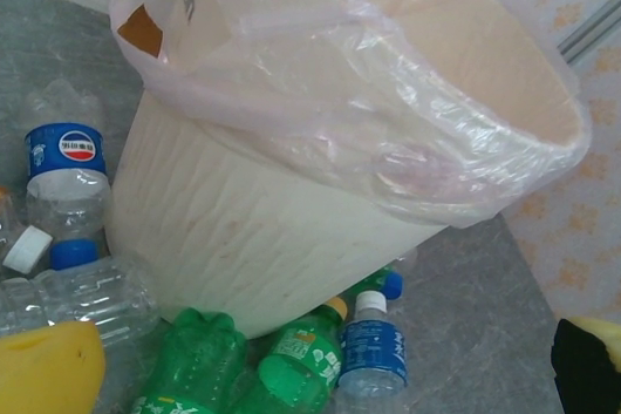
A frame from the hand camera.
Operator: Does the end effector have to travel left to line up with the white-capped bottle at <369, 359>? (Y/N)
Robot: N
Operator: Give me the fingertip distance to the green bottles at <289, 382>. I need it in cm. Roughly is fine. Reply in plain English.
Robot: Distance from the fingertips to the green bottles at <289, 382>: 28 cm.
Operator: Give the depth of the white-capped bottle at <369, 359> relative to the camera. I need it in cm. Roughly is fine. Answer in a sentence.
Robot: In camera coordinates, the white-capped bottle at <369, 359> has a depth of 39 cm.
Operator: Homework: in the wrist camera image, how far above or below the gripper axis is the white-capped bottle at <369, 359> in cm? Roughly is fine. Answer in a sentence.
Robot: The gripper's vertical error to the white-capped bottle at <369, 359>, expressed in its own frame, is 24 cm down.
